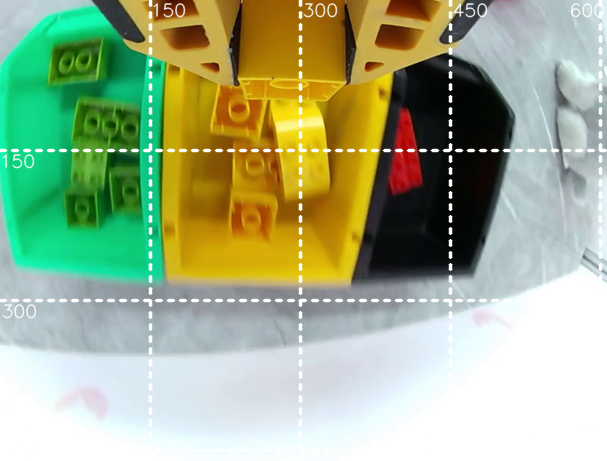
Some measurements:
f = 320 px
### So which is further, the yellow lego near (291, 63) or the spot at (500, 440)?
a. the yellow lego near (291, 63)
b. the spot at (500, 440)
b

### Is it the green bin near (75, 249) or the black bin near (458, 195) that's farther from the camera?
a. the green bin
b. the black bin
b

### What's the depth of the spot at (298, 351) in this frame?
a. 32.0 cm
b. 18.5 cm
a

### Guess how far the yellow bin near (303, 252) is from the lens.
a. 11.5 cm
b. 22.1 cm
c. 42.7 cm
b

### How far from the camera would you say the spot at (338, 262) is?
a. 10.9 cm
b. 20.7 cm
b

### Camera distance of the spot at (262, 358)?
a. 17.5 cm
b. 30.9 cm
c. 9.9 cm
b

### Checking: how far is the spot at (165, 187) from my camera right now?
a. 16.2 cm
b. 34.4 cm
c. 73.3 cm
a

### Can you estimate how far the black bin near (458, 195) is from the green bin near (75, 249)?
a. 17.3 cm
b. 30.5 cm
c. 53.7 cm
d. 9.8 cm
b

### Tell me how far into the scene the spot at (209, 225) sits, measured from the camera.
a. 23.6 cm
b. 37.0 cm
a

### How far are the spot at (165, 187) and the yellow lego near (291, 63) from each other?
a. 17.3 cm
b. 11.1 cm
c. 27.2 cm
b

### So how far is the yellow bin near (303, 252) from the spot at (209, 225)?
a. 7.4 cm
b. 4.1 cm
a

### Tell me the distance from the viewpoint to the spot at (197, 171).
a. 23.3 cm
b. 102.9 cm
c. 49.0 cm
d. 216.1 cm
a

